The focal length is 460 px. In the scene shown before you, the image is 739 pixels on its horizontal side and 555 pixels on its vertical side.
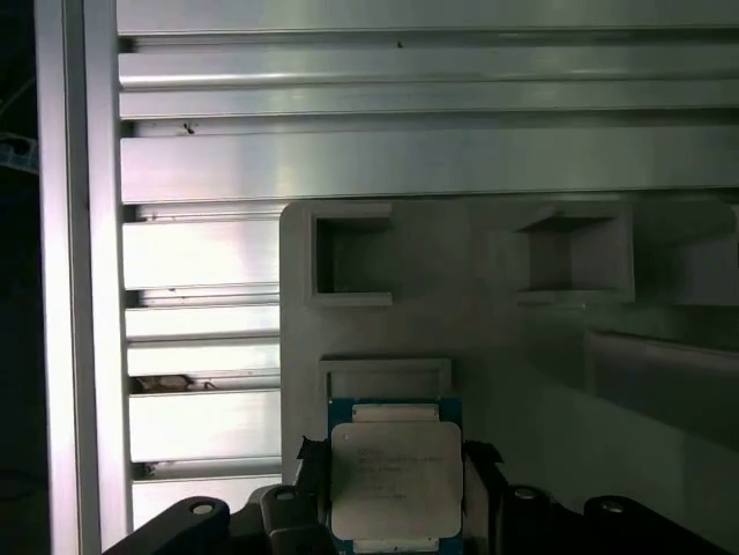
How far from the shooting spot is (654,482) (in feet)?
0.702

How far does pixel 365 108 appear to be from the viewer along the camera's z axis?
0.712ft

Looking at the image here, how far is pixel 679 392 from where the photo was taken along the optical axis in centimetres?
15.5

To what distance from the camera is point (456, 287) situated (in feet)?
0.691

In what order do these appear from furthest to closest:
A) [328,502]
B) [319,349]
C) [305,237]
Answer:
[319,349] > [305,237] > [328,502]

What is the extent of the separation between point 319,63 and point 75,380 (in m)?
0.187

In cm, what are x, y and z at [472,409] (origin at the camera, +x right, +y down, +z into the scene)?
(4.8, 5.8, 21.0)

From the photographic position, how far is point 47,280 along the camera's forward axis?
0.684 feet

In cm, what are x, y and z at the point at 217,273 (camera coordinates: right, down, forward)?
(-6.9, -0.5, 21.2)

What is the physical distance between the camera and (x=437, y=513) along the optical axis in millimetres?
148

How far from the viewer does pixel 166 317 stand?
0.212 m

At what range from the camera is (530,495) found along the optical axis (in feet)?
0.367

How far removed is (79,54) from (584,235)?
24.8 centimetres

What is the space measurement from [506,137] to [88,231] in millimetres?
203

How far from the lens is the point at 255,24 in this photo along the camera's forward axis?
8.47 inches

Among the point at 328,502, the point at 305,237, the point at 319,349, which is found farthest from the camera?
the point at 319,349

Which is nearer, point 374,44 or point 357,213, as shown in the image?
point 357,213

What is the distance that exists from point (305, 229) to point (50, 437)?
0.157m

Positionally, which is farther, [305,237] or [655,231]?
[655,231]

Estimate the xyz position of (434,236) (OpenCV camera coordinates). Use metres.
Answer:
(0.031, -0.022, 0.211)

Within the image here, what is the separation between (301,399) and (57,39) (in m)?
0.201

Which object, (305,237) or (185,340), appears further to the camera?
(185,340)

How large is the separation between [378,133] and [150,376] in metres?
0.156
